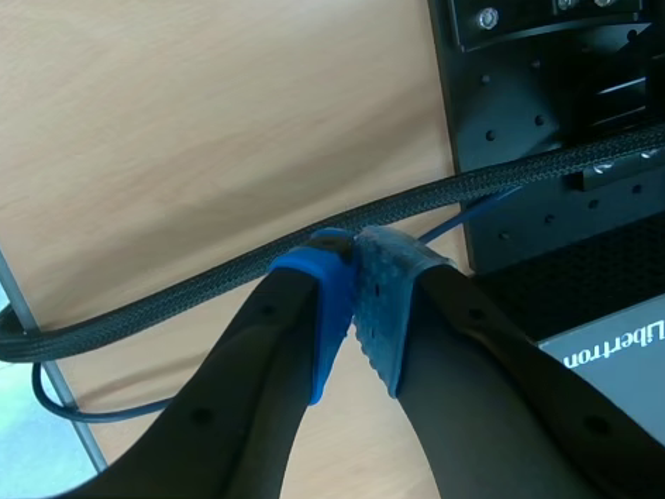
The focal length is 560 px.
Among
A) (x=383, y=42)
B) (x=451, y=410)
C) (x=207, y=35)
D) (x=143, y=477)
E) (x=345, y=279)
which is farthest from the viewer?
(x=383, y=42)

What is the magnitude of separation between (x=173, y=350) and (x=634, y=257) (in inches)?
10.17

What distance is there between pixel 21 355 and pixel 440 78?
0.256 meters

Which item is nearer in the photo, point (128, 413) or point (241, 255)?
point (241, 255)

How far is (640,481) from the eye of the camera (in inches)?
2.41

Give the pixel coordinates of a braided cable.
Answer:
[238, 271]

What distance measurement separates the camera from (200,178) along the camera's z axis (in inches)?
10.78

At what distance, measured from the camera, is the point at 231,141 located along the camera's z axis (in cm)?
27.2

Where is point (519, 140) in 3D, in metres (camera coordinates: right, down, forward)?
(0.102, -0.060, 0.308)

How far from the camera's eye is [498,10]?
267 mm

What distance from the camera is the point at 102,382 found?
0.296 m

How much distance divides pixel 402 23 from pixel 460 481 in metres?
0.237

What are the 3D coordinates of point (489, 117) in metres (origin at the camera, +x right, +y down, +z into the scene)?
(0.084, -0.071, 0.299)

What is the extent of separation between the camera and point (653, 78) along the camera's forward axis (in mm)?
251

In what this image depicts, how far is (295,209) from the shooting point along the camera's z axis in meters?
0.293

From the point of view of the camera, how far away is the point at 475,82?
0.949 ft

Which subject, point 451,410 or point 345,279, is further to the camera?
point 345,279

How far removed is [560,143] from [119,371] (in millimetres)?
275
